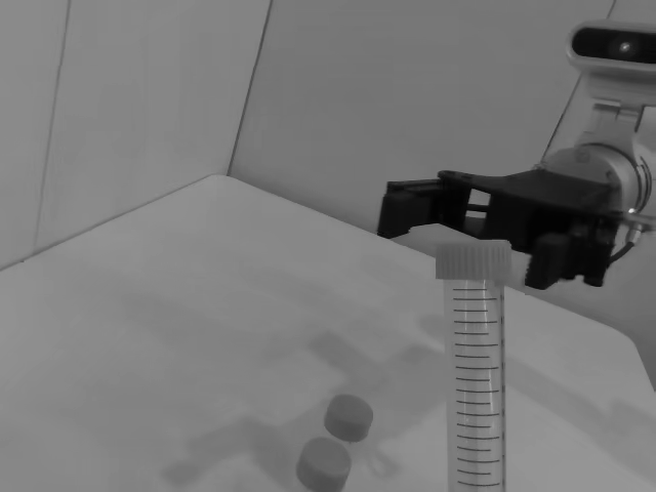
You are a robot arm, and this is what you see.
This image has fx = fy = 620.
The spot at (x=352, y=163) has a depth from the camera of 0.831 metres.
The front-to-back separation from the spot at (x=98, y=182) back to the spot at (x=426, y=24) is 0.178 metres.
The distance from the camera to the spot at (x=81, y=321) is 0.470 metres.
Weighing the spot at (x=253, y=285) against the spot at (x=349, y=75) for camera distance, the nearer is the spot at (x=253, y=285).
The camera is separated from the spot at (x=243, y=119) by 0.850 metres.
